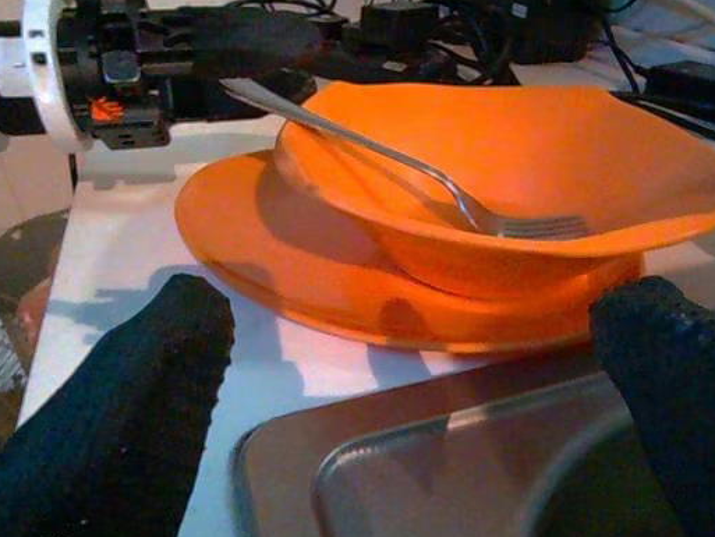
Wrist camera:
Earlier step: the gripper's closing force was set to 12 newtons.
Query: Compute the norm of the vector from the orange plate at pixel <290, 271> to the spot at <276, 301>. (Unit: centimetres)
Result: 2.5
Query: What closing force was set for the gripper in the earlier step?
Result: The gripper's closing force was set to 12 newtons.
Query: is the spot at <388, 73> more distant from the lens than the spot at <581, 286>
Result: yes
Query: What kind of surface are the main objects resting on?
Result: A white, flat tabletop or counter
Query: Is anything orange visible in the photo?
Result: Yes, there is.
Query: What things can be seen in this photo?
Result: An orange bowl on an orange plate, a metal fork, part of a metal sink, dark gripper fingers, and black and white equipment with cables.
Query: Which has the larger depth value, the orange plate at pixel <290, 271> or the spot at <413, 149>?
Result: spot at <413, 149>
